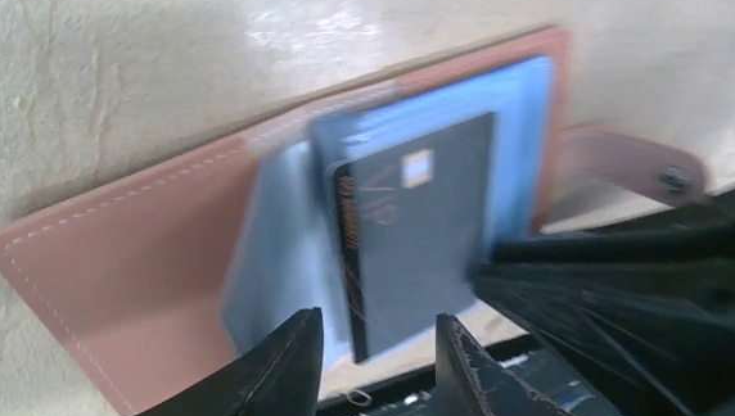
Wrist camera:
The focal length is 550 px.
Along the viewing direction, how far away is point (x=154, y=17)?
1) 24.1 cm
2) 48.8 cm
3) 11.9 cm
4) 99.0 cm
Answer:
3)
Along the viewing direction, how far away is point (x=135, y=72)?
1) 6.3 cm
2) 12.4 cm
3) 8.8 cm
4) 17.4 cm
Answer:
2)
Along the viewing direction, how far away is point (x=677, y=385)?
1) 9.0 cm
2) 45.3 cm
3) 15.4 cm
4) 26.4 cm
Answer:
3)
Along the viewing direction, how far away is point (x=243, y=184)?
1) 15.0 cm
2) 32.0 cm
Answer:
1)
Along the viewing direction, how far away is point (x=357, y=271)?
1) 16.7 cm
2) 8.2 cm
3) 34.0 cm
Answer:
1)
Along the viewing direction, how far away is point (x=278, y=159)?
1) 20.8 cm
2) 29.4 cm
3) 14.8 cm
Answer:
3)
